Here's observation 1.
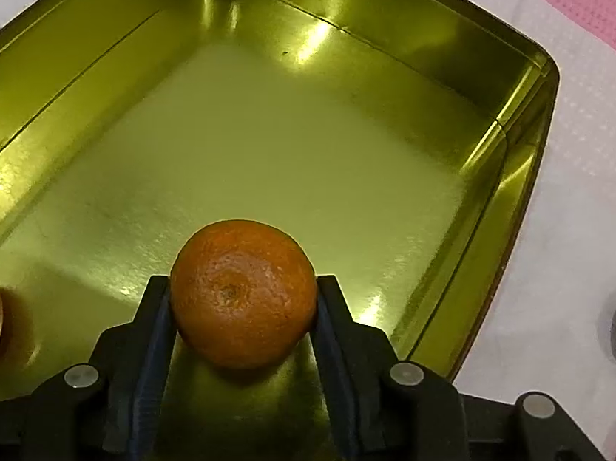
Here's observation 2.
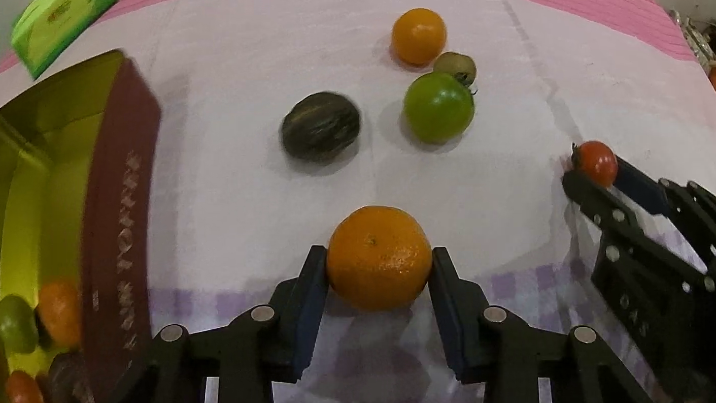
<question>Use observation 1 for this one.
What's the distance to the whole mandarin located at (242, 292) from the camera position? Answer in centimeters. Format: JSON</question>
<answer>{"value_cm": 9.8}</answer>
